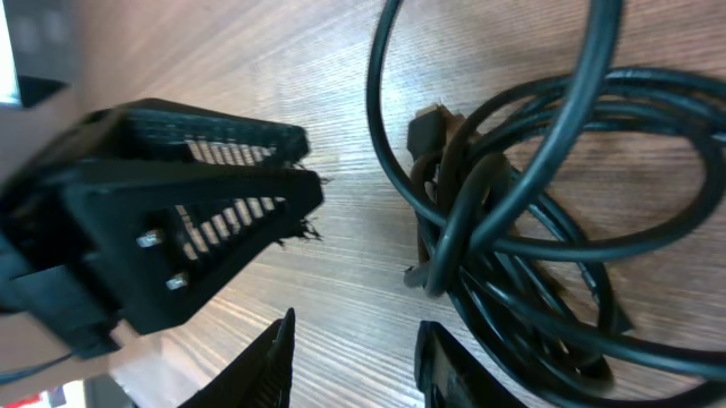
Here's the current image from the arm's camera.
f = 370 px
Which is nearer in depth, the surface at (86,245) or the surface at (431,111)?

the surface at (86,245)

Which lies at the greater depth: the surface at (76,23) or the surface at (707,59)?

the surface at (76,23)

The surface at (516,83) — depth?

18.1 centimeters

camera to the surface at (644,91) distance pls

14.3 centimeters

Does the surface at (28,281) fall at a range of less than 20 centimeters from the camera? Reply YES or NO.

YES

